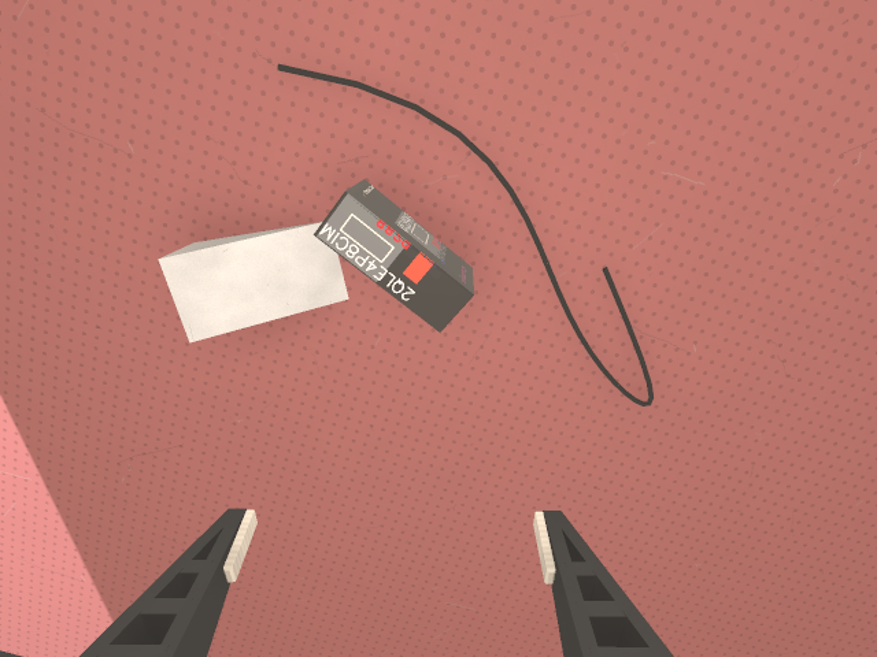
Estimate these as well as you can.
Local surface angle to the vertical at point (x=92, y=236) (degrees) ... 90°
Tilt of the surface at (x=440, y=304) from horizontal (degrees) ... 0°
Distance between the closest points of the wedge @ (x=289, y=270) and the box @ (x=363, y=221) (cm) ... 0.6 cm
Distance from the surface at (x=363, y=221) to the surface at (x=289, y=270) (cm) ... 7.9 cm
